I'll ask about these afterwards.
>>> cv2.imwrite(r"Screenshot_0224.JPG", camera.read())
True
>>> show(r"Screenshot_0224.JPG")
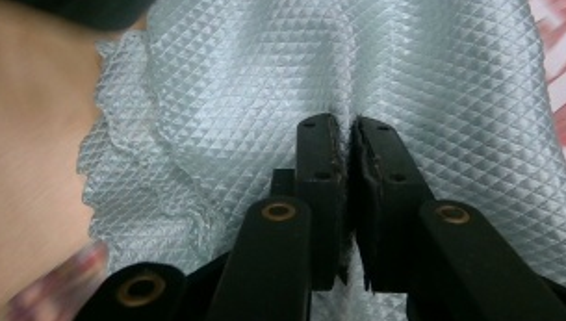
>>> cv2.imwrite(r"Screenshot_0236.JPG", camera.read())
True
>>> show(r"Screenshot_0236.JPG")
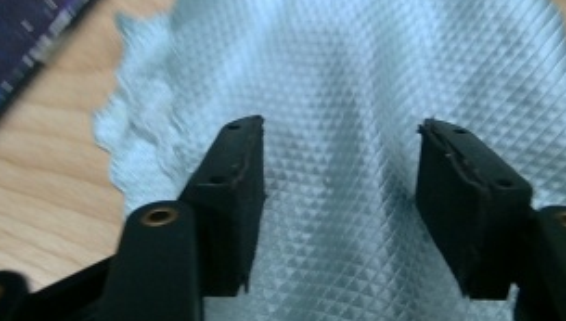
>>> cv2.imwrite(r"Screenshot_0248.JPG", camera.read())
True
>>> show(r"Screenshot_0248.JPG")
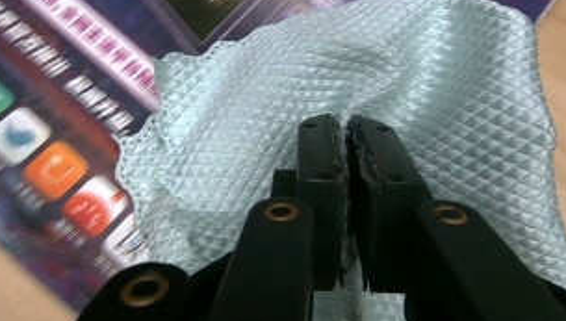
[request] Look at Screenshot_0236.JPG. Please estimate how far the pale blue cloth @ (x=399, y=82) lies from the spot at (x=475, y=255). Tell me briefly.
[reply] Best guess: 5.4 centimeters.
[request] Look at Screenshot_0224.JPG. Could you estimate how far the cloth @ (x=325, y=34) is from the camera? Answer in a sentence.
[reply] Its depth is about 9.9 centimeters.
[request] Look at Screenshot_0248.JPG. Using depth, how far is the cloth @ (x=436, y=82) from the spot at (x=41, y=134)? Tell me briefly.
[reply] Roughly 11.4 centimeters in a straight line.
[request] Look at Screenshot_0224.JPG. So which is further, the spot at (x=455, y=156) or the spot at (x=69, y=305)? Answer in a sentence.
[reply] The spot at (x=69, y=305) is farther.
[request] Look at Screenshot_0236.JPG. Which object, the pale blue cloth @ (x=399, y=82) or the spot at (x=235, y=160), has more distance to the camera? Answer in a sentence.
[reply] That's the pale blue cloth @ (x=399, y=82).
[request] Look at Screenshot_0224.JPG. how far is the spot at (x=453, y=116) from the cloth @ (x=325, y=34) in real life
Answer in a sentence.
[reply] My estimate is 3.7 centimeters.
